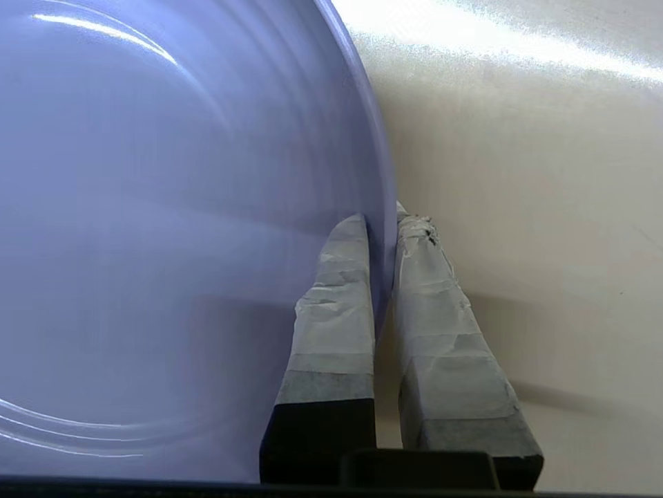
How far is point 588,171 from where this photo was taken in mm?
120

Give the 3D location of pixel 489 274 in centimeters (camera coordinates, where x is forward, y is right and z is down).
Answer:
(13.3, 4.7, 0.8)

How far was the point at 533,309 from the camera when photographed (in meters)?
0.135

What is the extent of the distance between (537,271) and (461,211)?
0.030 metres

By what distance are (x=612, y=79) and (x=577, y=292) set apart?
6.0cm

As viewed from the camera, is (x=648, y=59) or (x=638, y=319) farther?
(x=638, y=319)

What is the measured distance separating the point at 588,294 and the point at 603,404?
42mm

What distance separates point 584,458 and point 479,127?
0.399 feet

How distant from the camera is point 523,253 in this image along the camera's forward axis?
129 millimetres

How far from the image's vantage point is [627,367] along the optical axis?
0.141 meters

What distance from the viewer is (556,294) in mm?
133

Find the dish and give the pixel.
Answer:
(107, 207)

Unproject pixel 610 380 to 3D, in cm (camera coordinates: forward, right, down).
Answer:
(14.3, 9.1, 4.3)

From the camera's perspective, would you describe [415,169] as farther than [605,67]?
Yes

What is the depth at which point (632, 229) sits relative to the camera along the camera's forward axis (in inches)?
4.93

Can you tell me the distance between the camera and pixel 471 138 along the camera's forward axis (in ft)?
0.417

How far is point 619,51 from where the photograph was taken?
0.110 meters
